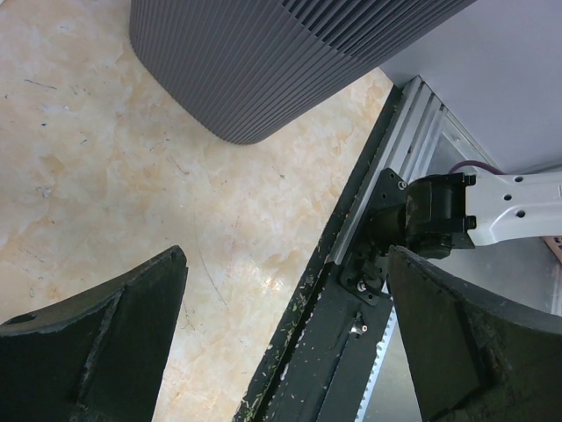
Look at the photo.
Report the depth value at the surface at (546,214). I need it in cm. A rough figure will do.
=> ~30 cm.
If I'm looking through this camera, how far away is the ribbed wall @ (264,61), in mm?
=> ~258 mm.
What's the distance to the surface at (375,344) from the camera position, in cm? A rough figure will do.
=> ~45 cm.
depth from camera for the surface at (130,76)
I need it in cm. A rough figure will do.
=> ~36 cm.
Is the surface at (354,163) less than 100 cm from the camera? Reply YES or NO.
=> YES.
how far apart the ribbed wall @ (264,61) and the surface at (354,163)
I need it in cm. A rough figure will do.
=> ~27 cm.
